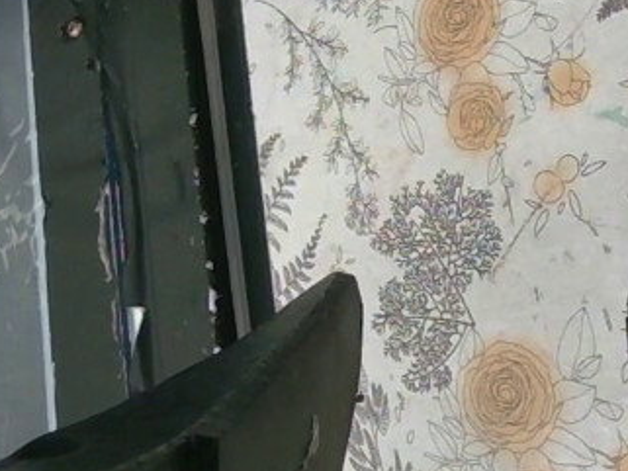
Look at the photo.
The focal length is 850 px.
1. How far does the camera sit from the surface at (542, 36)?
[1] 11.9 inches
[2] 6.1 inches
1
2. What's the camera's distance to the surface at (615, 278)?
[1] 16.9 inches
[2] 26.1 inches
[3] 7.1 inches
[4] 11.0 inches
4
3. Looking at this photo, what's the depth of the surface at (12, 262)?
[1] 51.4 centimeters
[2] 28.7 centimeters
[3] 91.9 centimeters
1
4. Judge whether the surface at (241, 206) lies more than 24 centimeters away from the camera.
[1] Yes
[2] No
1
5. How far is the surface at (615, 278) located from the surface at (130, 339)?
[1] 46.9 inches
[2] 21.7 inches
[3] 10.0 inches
3
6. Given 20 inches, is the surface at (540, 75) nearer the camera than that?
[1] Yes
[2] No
1
